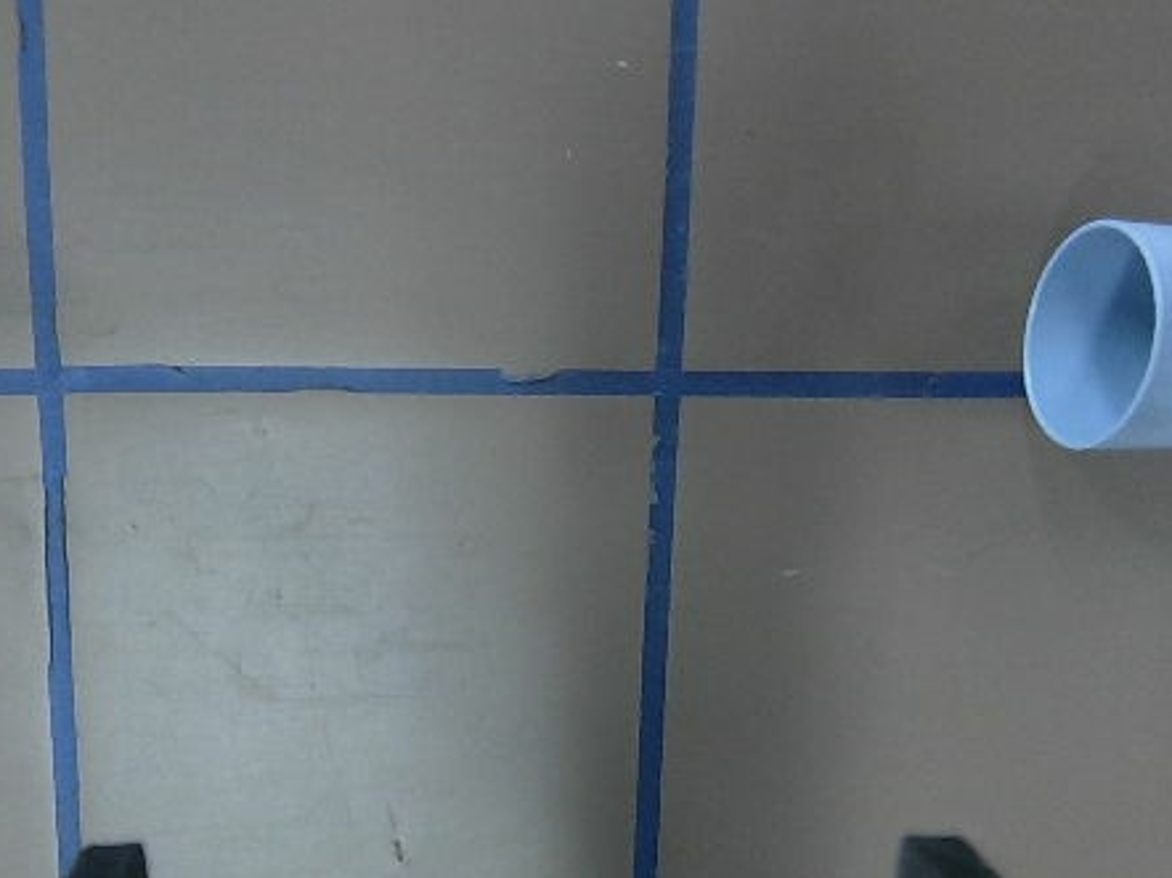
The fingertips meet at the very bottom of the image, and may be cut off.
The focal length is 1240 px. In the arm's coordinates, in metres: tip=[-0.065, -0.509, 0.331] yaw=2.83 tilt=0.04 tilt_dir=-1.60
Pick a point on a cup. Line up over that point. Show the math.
Cup: pixel (1168, 362)
Where the gripper would land: (491, 520)
Gap right in the image ≈ 0.214 m
Gap up in the image ≈ 0.059 m
Image right, in the arm's axes = (cos(yaw), sin(yaw)) = (cos(2.83), sin(2.83)) = (-0.952, 0.307)
Image up, in the arm's axes = (-sin(yaw), cos(yaw)) = (-0.307, -0.952)
Move = gap right × image right + gap up × image up = 0.214 × (-0.952, 0.307) + 0.059 × (-0.307, -0.952) = (-0.222, 0.010) m
Goal = tip + move = (-0.065, -0.509) + (-0.222, 0.010) = (-0.287, -0.499) m
Length of the move = √((-0.222)² + 0.010²) = 0.222 m
Lined up before the move (within 0.02 m)? 0.222 ≥ 0.02, so no
